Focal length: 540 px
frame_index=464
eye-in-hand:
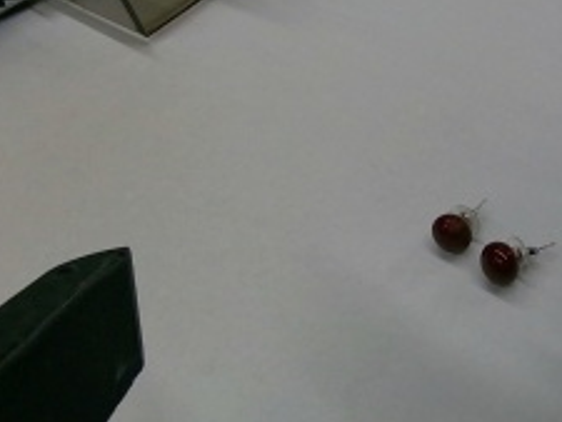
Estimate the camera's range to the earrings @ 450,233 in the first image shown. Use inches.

5.6 inches

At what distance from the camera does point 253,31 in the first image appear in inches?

10.3 inches

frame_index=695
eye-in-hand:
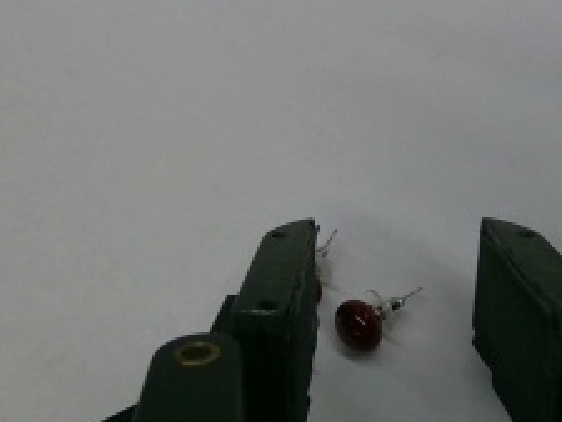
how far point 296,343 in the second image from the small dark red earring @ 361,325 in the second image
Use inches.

1.5 inches

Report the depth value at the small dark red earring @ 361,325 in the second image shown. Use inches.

4.3 inches

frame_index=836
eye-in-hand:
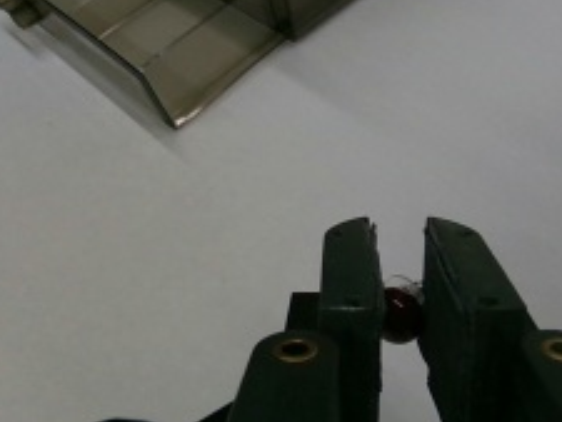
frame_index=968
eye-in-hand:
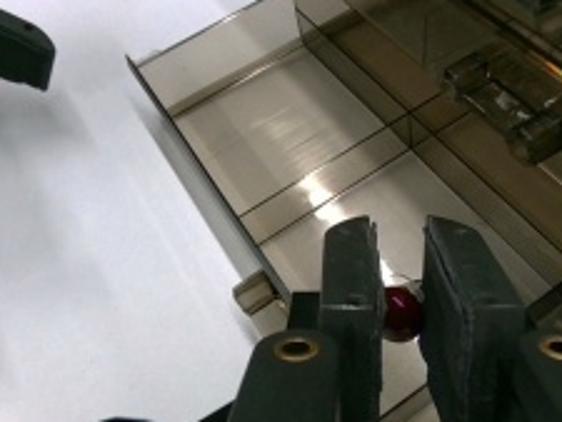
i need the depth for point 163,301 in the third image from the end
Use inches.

5.1 inches

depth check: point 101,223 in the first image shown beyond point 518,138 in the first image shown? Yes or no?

yes

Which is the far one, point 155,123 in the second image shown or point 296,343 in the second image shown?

point 155,123 in the second image shown

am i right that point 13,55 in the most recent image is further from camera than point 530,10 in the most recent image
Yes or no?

yes

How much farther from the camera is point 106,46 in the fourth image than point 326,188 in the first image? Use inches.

3.3 inches

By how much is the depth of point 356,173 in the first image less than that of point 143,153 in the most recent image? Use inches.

1.5 inches

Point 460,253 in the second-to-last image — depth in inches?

3.3 inches

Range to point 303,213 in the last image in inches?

7.2 inches

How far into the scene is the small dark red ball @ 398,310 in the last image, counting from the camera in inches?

3.5 inches

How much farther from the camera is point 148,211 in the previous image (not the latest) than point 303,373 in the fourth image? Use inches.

5.7 inches

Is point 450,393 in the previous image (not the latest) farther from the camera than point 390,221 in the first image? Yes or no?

no

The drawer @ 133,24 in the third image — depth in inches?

10.8 inches

